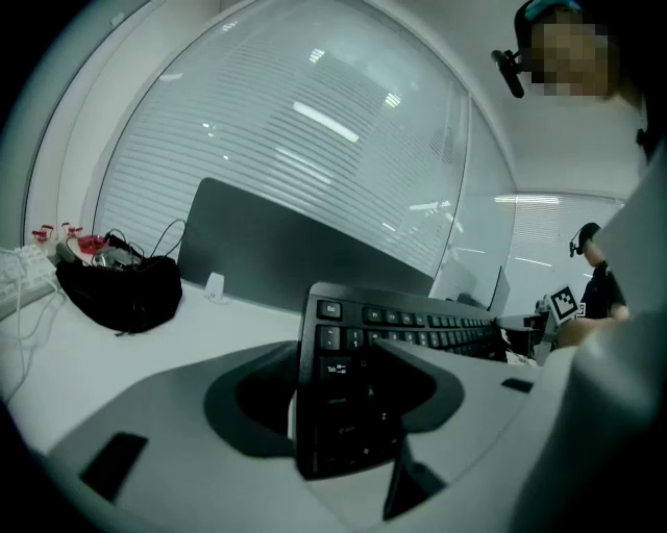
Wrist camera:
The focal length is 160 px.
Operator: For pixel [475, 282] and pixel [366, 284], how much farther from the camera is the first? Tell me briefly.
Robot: That's about 378 mm.
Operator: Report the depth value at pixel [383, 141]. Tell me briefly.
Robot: That's 438 mm.
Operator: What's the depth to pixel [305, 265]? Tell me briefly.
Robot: Pixel [305, 265] sits about 382 mm away.
